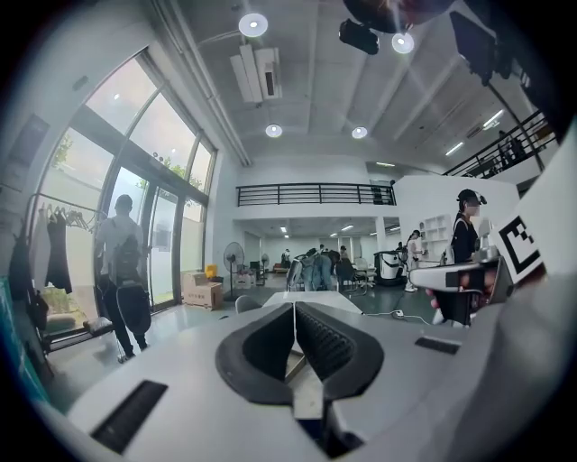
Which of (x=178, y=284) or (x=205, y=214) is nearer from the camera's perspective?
(x=178, y=284)

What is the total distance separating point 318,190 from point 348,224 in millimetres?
2021

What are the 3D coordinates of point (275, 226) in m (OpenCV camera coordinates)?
(-0.595, -0.252, 5.608)

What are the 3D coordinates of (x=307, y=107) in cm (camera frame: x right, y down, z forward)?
(59.0, -404.5, 347.8)

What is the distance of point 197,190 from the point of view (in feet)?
9.575

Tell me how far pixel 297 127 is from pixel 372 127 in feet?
9.621

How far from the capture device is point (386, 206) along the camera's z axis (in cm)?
414.7

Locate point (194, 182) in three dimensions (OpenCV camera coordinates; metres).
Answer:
(-2.440, -1.265, 2.944)

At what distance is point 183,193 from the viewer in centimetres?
243.5

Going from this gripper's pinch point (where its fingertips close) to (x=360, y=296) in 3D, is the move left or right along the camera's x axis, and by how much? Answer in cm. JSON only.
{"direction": "right", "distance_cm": 159.7}

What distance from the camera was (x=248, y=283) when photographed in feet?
12.770

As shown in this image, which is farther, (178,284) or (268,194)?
(268,194)

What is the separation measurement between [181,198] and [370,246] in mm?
8170

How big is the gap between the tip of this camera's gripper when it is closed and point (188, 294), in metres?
3.107

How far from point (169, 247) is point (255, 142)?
15.906 feet

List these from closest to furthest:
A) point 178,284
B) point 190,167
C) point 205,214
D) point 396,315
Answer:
point 396,315 < point 178,284 < point 190,167 < point 205,214

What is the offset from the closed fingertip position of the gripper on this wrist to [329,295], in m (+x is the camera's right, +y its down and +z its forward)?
(0.344, 0.510, 1.004)

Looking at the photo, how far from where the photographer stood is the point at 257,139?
4.653 metres

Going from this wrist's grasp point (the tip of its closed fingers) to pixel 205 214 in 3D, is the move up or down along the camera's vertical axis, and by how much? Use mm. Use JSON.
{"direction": "up", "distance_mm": 534}

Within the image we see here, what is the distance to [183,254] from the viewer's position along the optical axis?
2513mm

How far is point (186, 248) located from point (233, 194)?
7.972 feet

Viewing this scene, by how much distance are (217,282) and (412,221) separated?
5.577 m

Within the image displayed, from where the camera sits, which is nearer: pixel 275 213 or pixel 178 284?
pixel 178 284

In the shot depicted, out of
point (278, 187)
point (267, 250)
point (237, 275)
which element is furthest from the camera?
point (267, 250)

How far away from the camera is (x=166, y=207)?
2.059 meters

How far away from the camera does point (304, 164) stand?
4.655 m

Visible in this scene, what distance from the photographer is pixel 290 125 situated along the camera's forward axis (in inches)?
164.50
